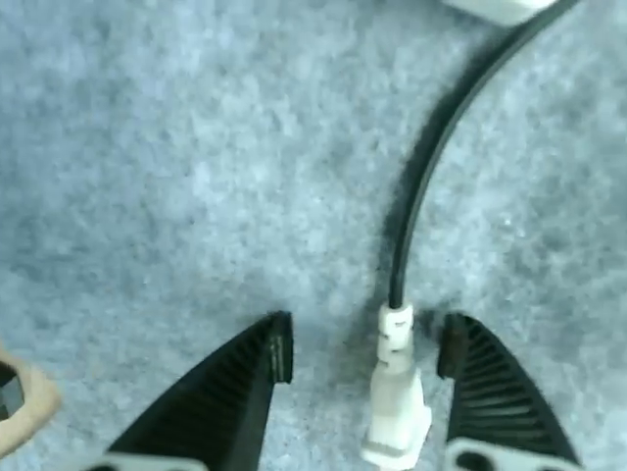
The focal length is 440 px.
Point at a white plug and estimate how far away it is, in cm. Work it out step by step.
Location: (397, 417)
Endpoints: (370, 384), (423, 391)
Size in the image = √((423 − 370)² + (391 − 384)²) = 53 px
Real size ≈ 1.4 cm
Depth = focal length × real size ÷ size in the image = 440 × 1.4 ÷ 53 = 11.6 cm
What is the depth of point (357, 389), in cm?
12.9
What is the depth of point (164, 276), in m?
0.123
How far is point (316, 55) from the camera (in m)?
0.092
